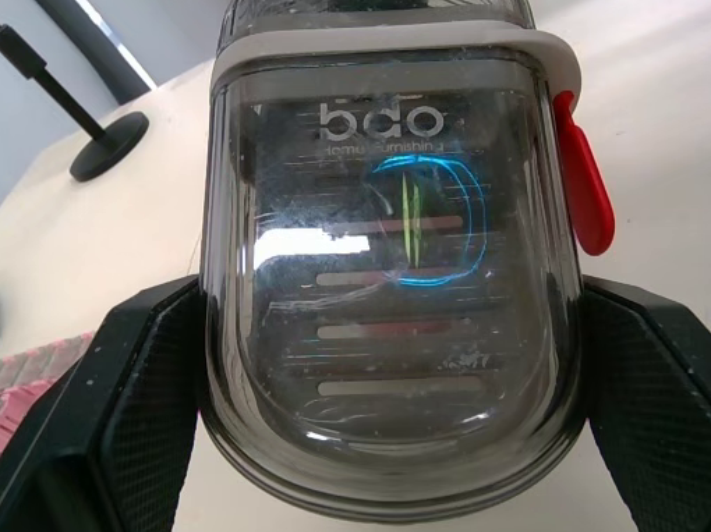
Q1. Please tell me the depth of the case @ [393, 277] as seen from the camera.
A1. Close to 8.9 cm.

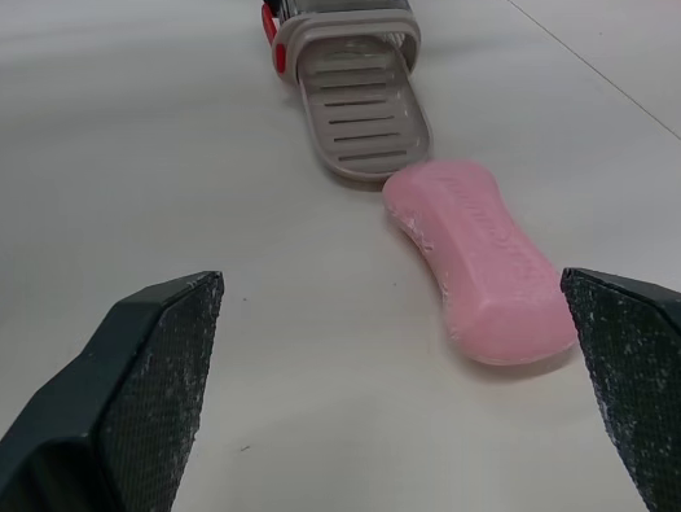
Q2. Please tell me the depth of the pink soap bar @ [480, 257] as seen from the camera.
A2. Close to 17.4 cm.

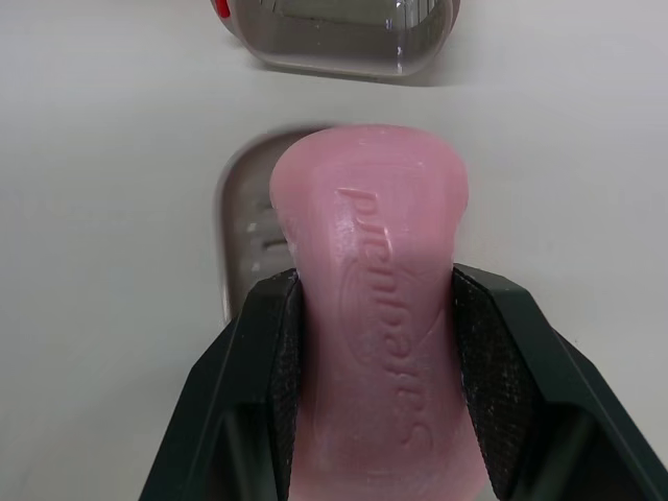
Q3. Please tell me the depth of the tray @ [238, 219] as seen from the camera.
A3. Close to 12.0 cm.

